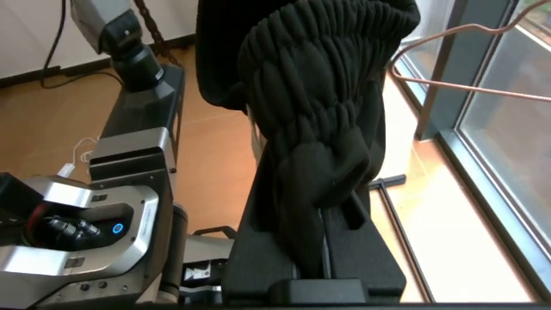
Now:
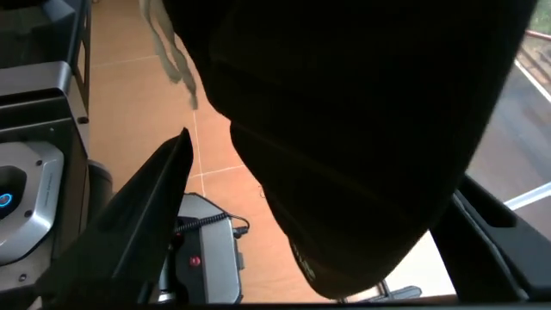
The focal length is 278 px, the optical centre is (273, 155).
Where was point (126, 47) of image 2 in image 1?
[204, 108]
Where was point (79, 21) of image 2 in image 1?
[176, 97]
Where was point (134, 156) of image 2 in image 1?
[204, 201]
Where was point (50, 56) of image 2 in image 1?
[156, 123]
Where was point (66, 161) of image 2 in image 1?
[160, 201]
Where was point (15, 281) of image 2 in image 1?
[119, 290]
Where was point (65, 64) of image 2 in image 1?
[165, 129]
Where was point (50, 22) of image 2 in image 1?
[157, 99]
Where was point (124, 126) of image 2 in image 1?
[197, 174]
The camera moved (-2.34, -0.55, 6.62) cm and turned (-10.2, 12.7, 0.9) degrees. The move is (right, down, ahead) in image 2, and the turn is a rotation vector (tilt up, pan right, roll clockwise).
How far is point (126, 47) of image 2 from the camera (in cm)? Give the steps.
Match in image 1: (204, 108)
Lens distortion: small
Without the rotation = (204, 108) rotated by (10.2, -12.7, -0.9) degrees = (127, 50)
Parallax in y = 50 - 47 = 3 px, too small to triangulate
Depth by eye ≈ 163.0 cm
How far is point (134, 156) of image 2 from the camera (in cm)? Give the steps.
Match in image 1: (204, 201)
Lens distortion: small
Without the rotation = (204, 201) rotated by (10.2, -12.7, -0.9) degrees = (135, 154)
Parallax in y = 154 - 156 = -2 px, too small to triangulate
Depth by eye ≈ 128.4 cm
